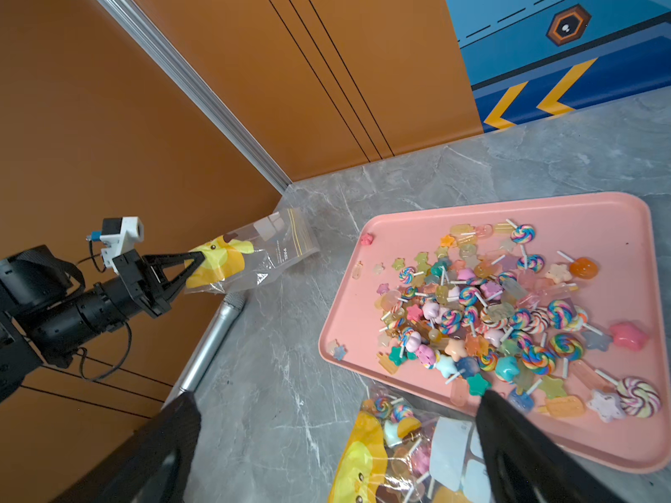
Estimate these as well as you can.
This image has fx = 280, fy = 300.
Tell me how far into the scene the point at (x=620, y=271) sits, measured from the camera. Answer: I'd estimate 0.292 meters.
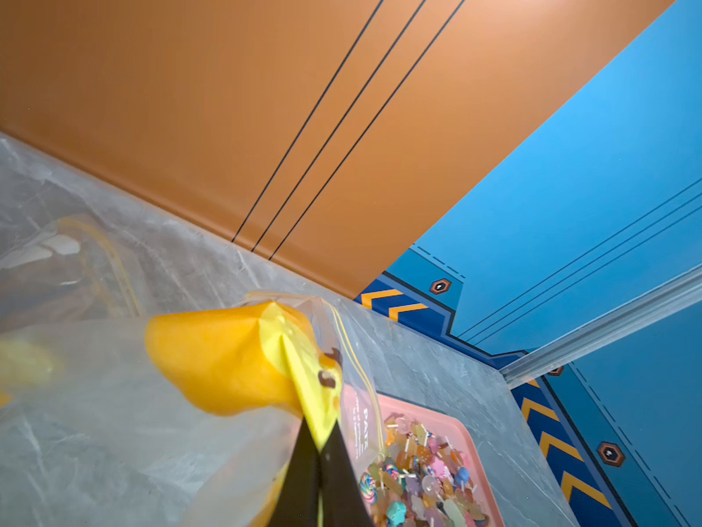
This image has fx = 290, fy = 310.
Tell me how far into the scene the point at (x=576, y=509) sits, measured from the camera. Answer: I'd estimate 0.727 meters.
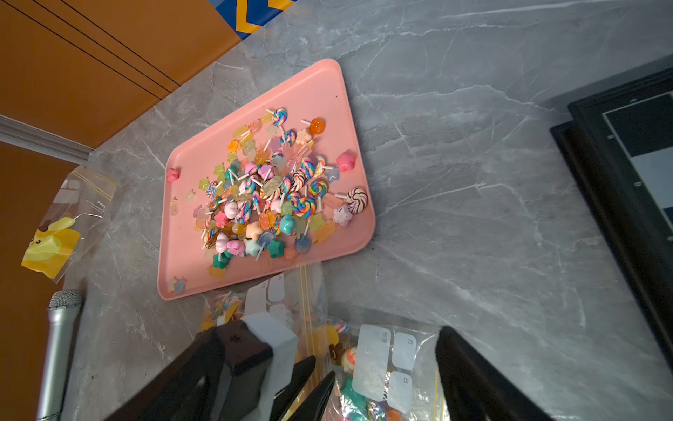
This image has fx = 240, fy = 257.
Tell me how far into the scene the point at (x=269, y=156) sits, measured from the camera. Answer: I'd estimate 0.363 meters.
